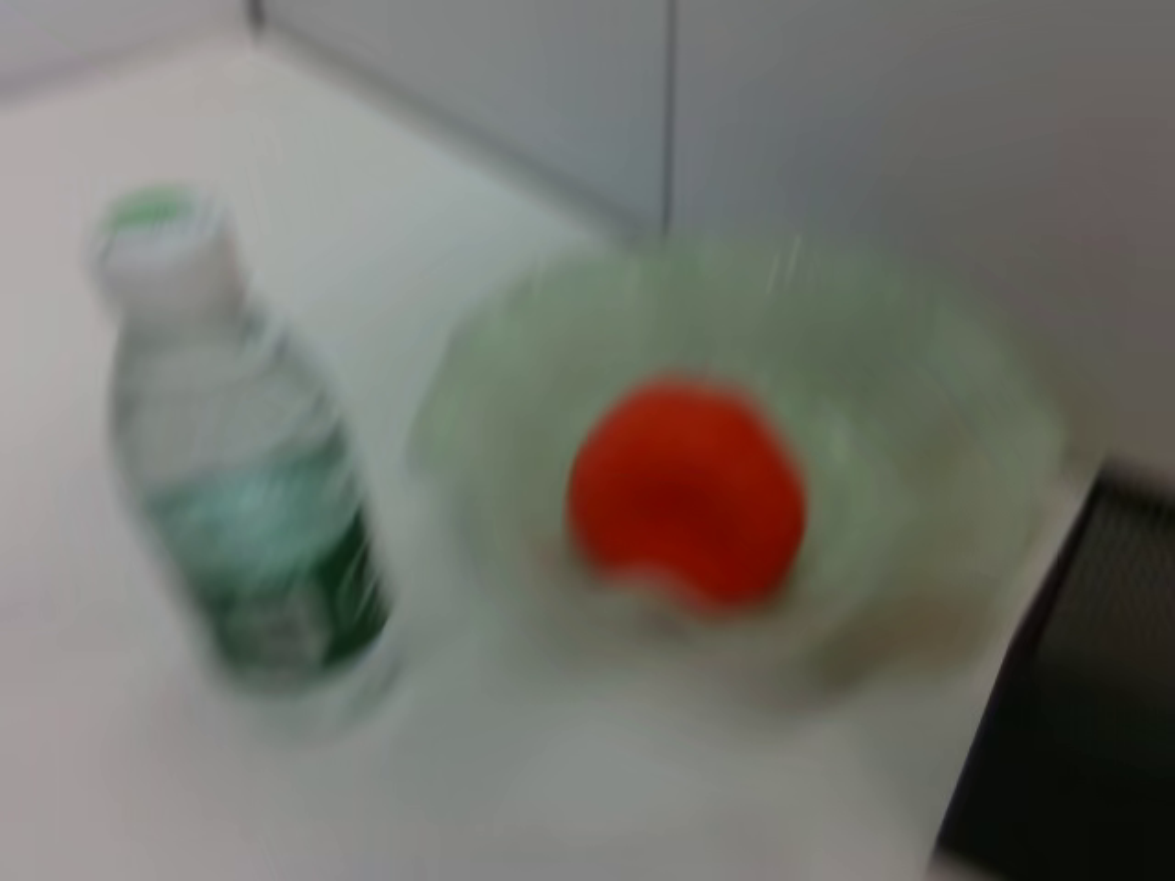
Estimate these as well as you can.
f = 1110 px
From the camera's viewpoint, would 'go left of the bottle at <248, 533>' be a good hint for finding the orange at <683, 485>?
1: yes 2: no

2

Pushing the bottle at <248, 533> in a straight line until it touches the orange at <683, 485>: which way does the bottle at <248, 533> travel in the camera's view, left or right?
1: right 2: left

1

